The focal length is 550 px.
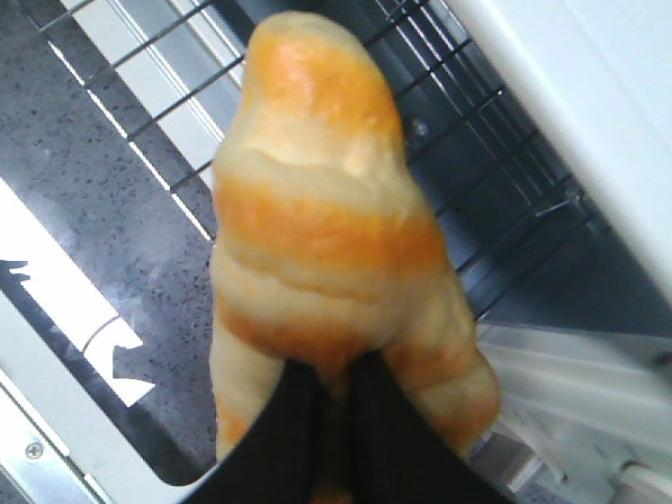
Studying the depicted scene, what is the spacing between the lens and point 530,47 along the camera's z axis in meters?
0.092

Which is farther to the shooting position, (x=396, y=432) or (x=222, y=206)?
(x=222, y=206)

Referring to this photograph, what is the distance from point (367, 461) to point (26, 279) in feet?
0.701

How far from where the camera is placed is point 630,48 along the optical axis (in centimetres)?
9.3

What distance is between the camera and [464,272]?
0.276 metres

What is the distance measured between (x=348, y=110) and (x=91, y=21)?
0.572 ft

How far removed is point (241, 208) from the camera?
0.351ft

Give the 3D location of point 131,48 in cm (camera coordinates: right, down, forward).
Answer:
(-8.6, -8.6, 23.3)

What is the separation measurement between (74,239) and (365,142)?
192 millimetres

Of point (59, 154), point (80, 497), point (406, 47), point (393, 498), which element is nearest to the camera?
point (393, 498)

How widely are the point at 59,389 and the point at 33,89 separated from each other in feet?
0.451

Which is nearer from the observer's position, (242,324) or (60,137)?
(242,324)

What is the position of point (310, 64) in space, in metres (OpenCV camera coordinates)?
(-0.005, -0.037, 0.109)

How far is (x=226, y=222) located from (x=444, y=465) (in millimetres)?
62

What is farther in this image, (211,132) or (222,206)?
(211,132)

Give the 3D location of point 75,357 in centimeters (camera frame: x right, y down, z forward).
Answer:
(-11.0, 4.4, 23.6)

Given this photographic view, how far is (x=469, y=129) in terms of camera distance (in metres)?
0.286

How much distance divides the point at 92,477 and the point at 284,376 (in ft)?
0.527

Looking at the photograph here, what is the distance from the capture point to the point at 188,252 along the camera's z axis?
26.7 cm

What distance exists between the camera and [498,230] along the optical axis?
0.283 metres

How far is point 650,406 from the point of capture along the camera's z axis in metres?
0.138

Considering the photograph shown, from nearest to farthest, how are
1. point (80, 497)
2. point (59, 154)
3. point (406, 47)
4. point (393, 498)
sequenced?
point (393, 498) → point (80, 497) → point (59, 154) → point (406, 47)

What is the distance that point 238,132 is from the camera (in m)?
0.113
